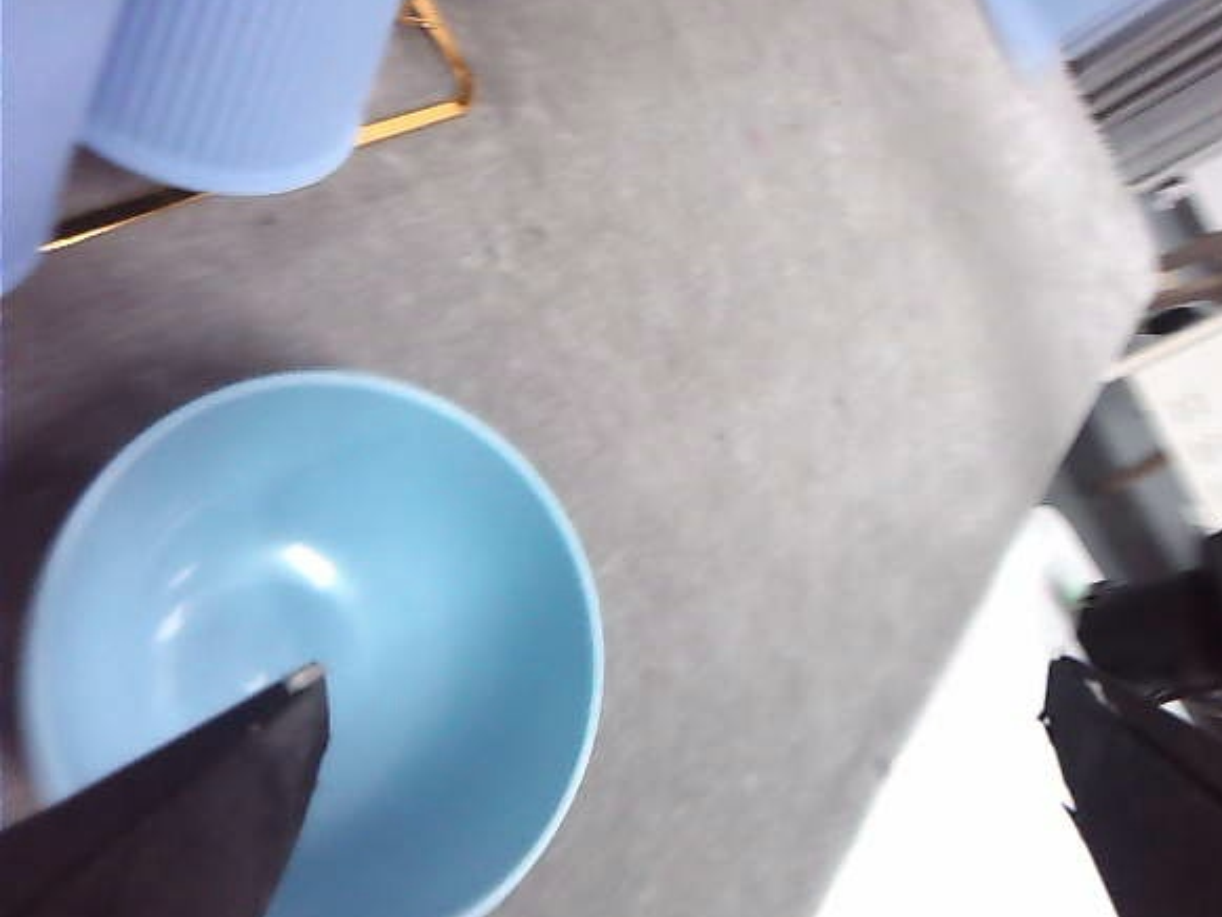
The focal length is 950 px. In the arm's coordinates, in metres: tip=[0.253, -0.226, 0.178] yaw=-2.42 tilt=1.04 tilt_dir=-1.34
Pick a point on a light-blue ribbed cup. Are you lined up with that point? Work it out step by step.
Light-blue ribbed cup: pixel (240, 70)
Spot straight below the gripper: (317, 827)
Error right in the image ~ -0.065 m
Error up in the image ~ 0.135 m
Image right, in the arm's axes = (cos(yaw), sin(yaw)) = (cos(-2.42), sin(-2.42)) = (-0.751, -0.661)
Image up, in the arm's axes = (-sin(yaw), cos(yaw)) = (0.661, -0.751)
Move = error right * image right + error up * image up = -0.065 * (-0.751, -0.661) + 0.135 * (0.661, -0.751) = (0.138, -0.058) m
Goal = tip + move = (0.253, -0.226) + (0.138, -0.058) = (0.391, -0.284) m
Length of the move = sqrt(0.138**2 + (-0.058)**2) = 0.150 m
Lined up (within 0.02 m)? 0.150 >= 0.02, so no
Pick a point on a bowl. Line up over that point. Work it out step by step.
Bowl: pixel (333, 518)
Spot straight below the gripper: (317, 827)
Error right in the image ~ -0.010 m
Error up in the image ~ 0.073 m
Image right, in the arm's axes = (cos(yaw), sin(yaw)) = (cos(-2.42), sin(-2.42)) = (-0.751, -0.661)
Image up, in the arm's axes = (-sin(yaw), cos(yaw)) = (0.661, -0.751)
Move = error right * image right + error up * image up = -0.010 * (-0.751, -0.661) + 0.073 * (0.661, -0.751) = (0.056, -0.048) m
Goal = tip + move = (0.253, -0.226) + (0.056, -0.048) = (0.309, -0.274) m
Length of the move = sqrt(0.056**2 + (-0.048)**2) = 0.074 m
Lined up to begin with (within 0.02 m)? 0.074 >= 0.02, so no
